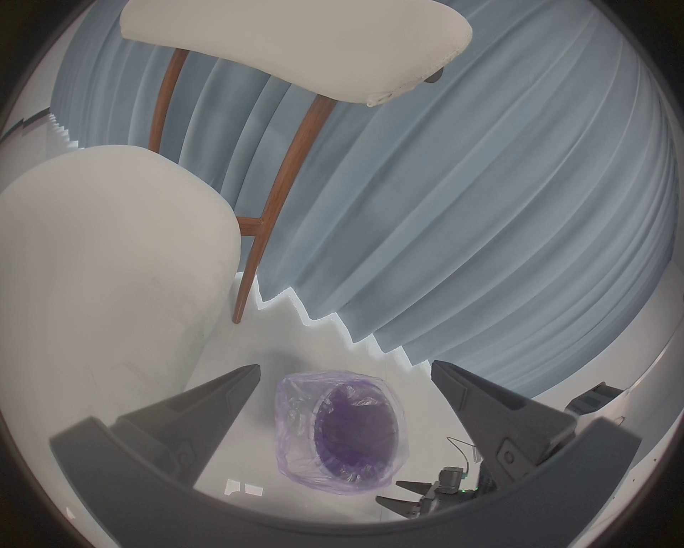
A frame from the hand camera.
[INFO] direct distance the spot at pixel (230, 243)–the spot at pixel (488, 356) (centimetres): 121.8
[INFO] direct distance the spot at pixel (303, 326)–the spot at pixel (465, 342) (centimetres): 76.5
[INFO] direct distance the spot at pixel (254, 417)–the spot at pixel (380, 288) (centimetres): 55.5
[INFO] nearer to lens (the spot at pixel (465, 342) / the spot at pixel (202, 267)): spot at pixel (202, 267)
